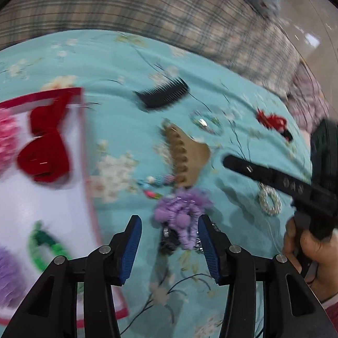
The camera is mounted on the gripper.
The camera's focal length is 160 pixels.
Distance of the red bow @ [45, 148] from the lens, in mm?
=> 147 mm
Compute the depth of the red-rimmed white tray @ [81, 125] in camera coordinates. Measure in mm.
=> 191 mm
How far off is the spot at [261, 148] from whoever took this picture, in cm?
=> 31.9 cm
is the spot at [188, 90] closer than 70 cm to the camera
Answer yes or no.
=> yes
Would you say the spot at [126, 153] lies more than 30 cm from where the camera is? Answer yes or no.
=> no
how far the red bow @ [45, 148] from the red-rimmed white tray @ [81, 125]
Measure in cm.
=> 6.1 cm
